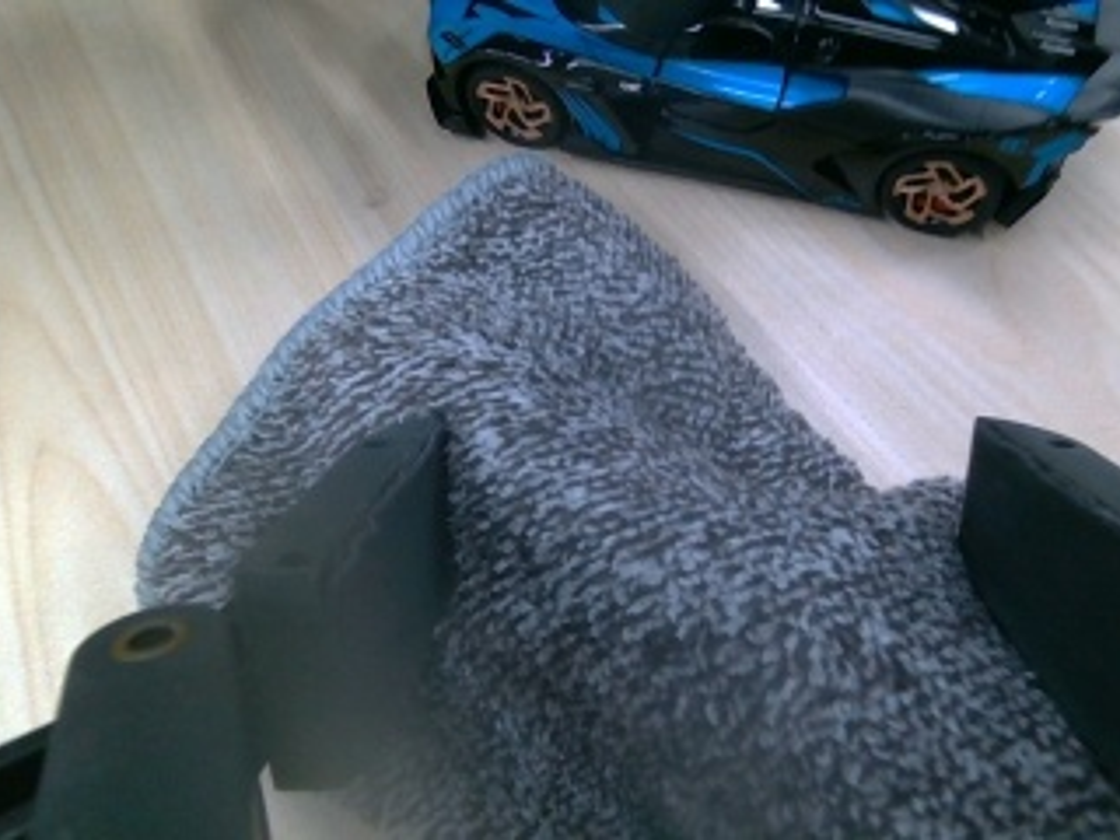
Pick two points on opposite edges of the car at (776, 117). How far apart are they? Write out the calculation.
Real size ≈ 13.3 cm
Edges: (435, 117), (1111, 117)
Size in pixels = 1111 − 435 = 676 px
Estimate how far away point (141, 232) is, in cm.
17.0
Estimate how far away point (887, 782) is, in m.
0.073
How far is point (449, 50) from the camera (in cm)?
15.7
